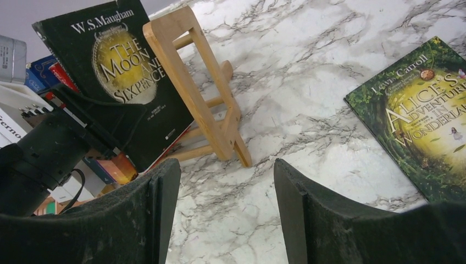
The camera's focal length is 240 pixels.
### Please find the distance between the cover at (408,104) and the gripper's fingertips.
A: 33.3 cm
B: 75.7 cm
C: 50.2 cm
A

### Please find the distance between the black book at (93,37) and the gripper's fingertips.
A: 16.0 cm
B: 26.5 cm
B

